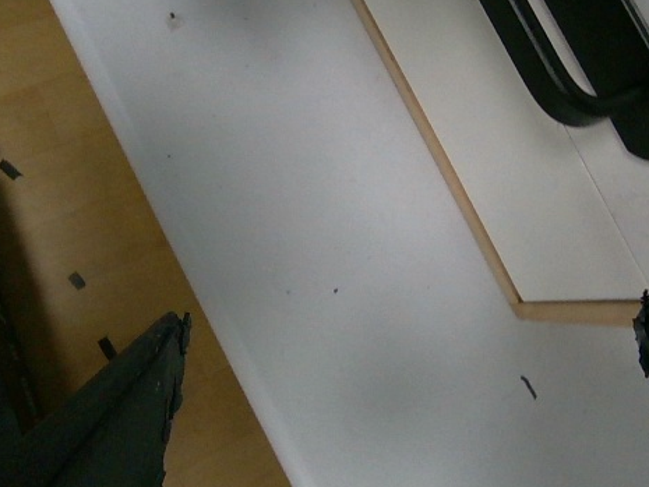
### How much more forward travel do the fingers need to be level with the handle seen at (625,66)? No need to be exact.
approximately 4 inches

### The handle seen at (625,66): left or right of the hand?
right

